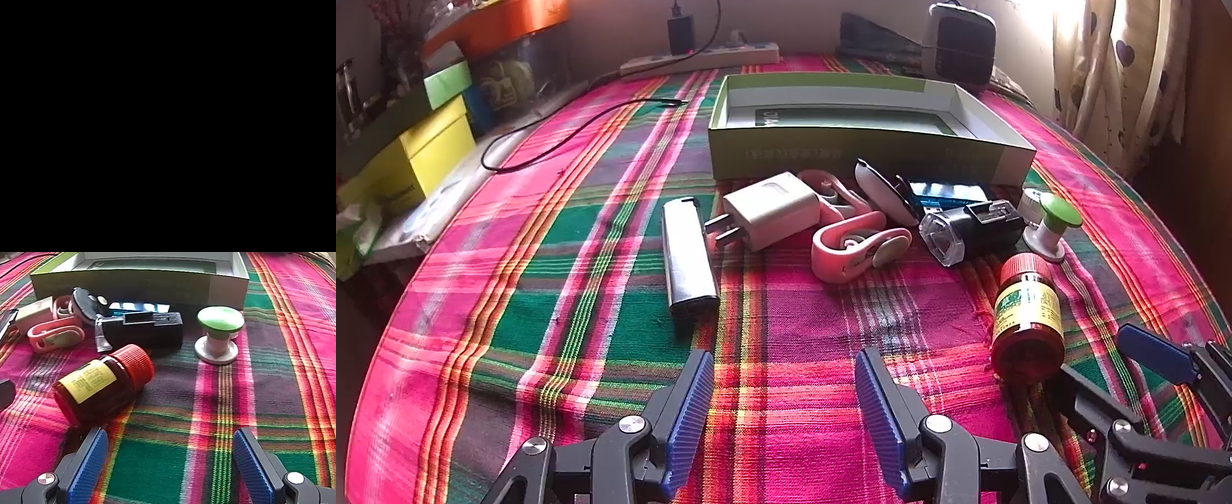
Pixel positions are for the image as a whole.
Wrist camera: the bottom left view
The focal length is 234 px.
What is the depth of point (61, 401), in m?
0.115
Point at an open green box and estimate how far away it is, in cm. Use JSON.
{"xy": [139, 280], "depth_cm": 21.7}
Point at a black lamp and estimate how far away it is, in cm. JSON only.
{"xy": [142, 330], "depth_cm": 17.0}
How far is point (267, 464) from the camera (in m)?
0.080
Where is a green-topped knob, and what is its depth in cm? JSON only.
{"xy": [218, 334], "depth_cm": 15.6}
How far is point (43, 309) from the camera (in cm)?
19.4
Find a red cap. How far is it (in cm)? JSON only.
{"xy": [134, 366], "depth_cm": 13.2}
